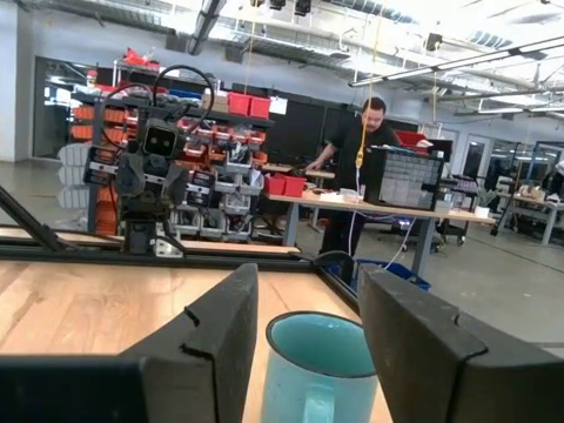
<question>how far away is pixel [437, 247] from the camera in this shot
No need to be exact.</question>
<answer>Approximately 4.7 metres</answer>
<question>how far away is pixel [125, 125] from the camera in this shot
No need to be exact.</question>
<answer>Approximately 2.3 metres</answer>
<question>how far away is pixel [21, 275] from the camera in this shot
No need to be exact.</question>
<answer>Approximately 0.6 metres</answer>
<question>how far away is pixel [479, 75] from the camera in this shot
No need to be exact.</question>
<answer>Approximately 5.1 metres</answer>
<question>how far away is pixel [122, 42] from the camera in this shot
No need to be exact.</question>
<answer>Approximately 5.1 metres</answer>
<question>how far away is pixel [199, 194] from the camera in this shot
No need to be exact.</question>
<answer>Approximately 2.2 metres</answer>
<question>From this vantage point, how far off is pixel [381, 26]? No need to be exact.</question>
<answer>Approximately 4.7 metres</answer>
